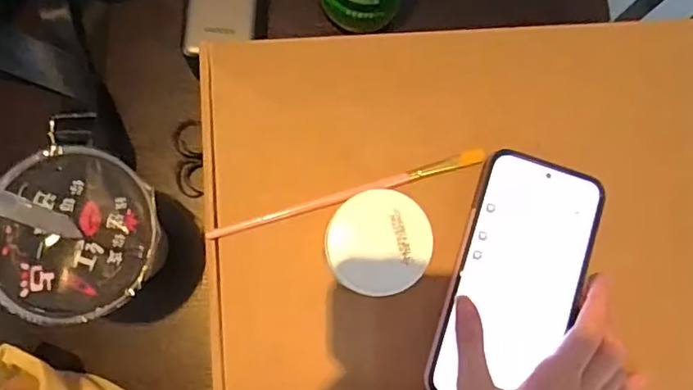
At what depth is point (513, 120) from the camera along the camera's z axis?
382mm

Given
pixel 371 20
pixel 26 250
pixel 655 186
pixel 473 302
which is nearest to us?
pixel 26 250

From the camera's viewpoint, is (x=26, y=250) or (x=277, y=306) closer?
(x=26, y=250)

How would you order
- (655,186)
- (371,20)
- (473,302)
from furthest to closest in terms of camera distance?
1. (371,20)
2. (655,186)
3. (473,302)

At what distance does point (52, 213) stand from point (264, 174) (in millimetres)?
121

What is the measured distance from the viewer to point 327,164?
360 millimetres

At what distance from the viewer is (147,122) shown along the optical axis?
1.475ft

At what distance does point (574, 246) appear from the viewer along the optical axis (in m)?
0.36

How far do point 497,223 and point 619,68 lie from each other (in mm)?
143

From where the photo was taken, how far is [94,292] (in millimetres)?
306

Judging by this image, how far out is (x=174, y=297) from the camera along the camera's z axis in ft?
1.42

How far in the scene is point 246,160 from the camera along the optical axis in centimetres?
35.7

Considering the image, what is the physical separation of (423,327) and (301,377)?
0.08m

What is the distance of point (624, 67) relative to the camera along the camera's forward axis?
39.0 cm

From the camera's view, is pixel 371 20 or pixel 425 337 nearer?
pixel 425 337

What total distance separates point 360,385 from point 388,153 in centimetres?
14.4

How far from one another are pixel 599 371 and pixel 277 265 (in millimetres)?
197

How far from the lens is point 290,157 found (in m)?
0.36

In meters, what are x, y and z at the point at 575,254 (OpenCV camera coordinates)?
(0.144, 0.037, 0.357)

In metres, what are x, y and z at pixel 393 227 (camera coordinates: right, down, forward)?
(0.025, 0.017, 0.302)

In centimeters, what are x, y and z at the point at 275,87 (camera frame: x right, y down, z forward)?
(-4.5, -6.8, 36.1)

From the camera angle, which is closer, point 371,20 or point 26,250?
point 26,250

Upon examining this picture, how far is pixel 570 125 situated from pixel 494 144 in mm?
64
